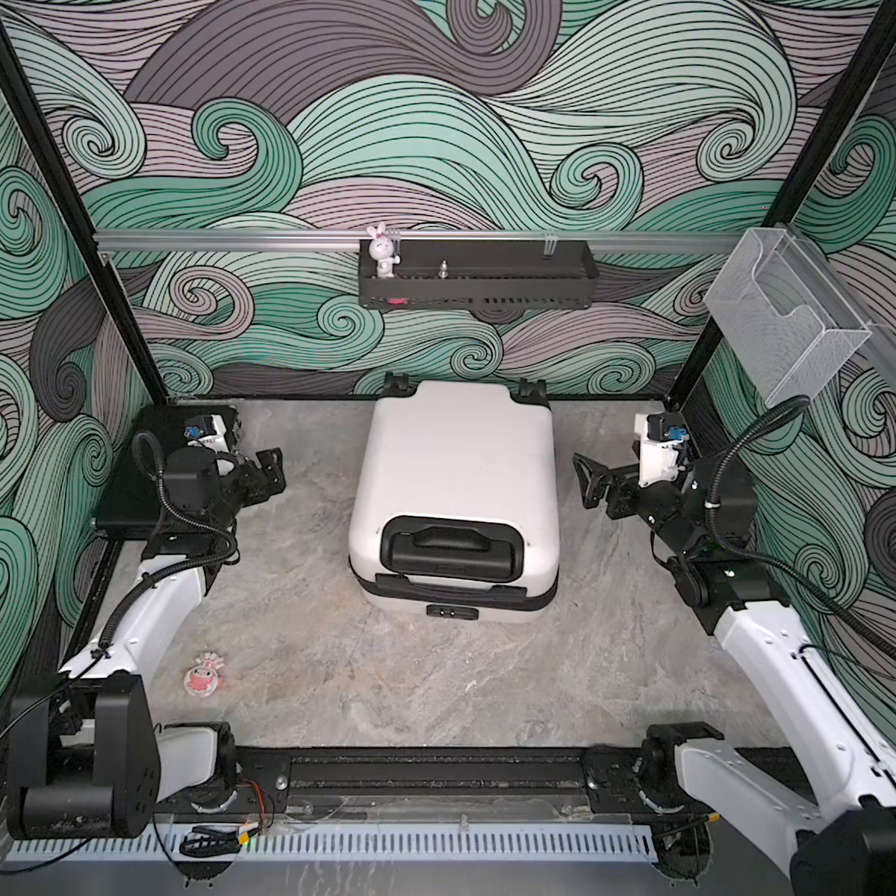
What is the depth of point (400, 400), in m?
0.95
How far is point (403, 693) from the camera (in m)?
0.83
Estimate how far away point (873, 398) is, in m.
0.77
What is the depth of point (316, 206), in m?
0.95
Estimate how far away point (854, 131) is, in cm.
80.7
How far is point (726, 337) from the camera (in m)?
0.95
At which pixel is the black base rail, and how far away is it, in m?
(305, 777), 0.762 m
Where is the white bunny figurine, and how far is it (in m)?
(381, 247), 0.894 m
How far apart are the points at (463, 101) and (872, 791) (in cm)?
91.0
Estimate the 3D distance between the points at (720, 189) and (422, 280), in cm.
52.3
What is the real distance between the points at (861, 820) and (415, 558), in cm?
49.3
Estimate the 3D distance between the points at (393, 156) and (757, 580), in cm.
78.1
